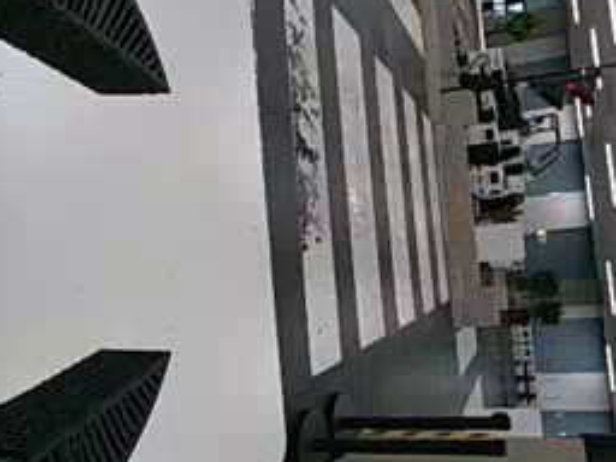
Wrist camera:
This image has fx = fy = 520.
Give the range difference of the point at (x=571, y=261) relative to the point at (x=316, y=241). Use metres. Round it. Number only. 11.0
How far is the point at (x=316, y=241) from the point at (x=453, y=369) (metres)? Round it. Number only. 4.1
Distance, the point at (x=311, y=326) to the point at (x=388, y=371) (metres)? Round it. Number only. 1.3
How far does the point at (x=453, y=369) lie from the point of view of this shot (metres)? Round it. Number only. 6.1
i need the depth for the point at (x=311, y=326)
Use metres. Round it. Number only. 2.6
